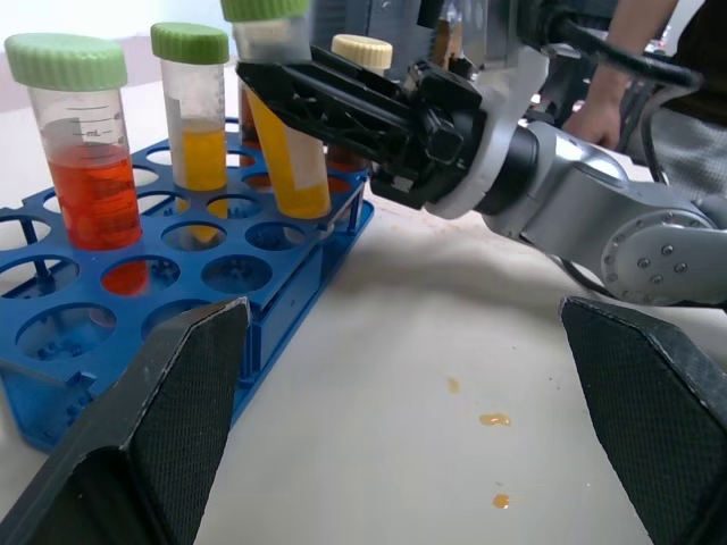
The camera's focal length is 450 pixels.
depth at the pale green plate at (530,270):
No pale green plate in this image
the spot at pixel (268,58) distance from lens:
176 mm
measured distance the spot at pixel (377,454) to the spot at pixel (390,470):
8 mm
